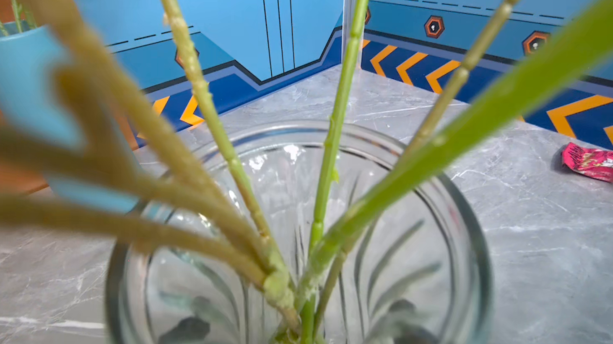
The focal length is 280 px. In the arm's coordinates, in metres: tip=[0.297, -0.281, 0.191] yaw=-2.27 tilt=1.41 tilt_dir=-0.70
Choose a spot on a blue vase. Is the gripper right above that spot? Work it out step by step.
Blue vase: pixel (14, 61)
Where the gripper would land: (298, 324)
Gap right in the image: about -0.254 m
Gap up in the image: about 0.211 m
Image right, in the arm's axes = (cos(yaw), sin(yaw)) = (cos(-2.27), sin(-2.27)) = (-0.644, -0.765)
Image up, in the arm's axes = (-sin(yaw), cos(yaw)) = (0.765, -0.644)
Move = gap right * image right + gap up * image up = -0.254 * (-0.644, -0.765) + 0.211 * (0.765, -0.644) = (0.325, 0.058) m
Target = tip + move = (0.297, -0.281) + (0.325, 0.058) = (0.622, -0.223) m
Length of the move = sqrt(0.325^2 + 0.058^2) = 0.330 m
Lined up (within 0.02 m)? 0.330 >= 0.02, so no
